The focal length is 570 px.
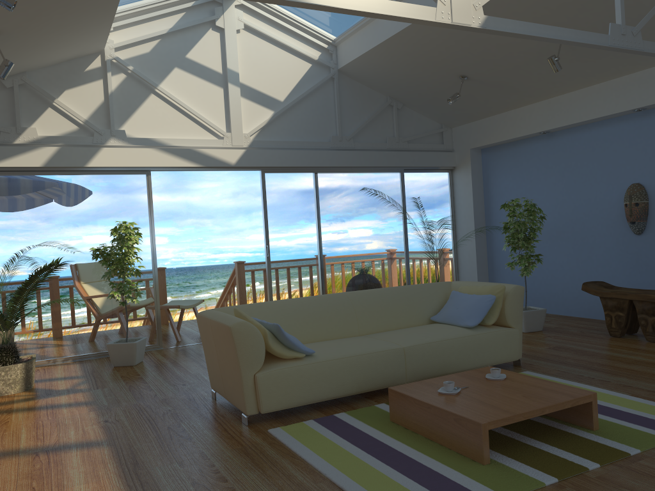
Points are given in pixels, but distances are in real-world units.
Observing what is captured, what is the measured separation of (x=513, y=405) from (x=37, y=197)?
5011 millimetres

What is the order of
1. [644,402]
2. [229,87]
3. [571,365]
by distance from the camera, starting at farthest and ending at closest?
[229,87] → [571,365] → [644,402]

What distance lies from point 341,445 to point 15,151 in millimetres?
4502

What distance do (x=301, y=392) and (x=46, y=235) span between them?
366 centimetres

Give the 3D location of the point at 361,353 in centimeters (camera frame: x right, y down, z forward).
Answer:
(23, 72, 379)

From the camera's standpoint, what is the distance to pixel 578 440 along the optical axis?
2.88m

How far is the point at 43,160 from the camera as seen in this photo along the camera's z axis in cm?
568

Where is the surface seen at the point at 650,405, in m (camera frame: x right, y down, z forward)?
(1.91, 0.95, 3.35)

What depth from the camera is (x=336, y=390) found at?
367 centimetres

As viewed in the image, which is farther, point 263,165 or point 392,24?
point 263,165

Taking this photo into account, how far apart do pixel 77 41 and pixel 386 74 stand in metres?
3.53

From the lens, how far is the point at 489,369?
3.62m

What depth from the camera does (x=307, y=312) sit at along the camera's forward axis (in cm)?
436

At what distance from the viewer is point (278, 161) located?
6.83 m

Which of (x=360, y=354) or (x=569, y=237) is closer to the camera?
(x=360, y=354)

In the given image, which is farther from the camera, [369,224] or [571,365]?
[369,224]

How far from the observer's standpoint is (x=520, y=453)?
2.76 m

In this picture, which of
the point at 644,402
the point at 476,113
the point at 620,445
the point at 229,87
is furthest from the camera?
the point at 476,113

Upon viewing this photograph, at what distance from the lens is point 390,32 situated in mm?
6170

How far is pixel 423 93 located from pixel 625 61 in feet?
8.04

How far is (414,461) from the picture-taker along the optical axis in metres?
2.75

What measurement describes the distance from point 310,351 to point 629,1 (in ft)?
12.7

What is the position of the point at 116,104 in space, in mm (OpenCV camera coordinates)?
(-2265, -1515, 6095)
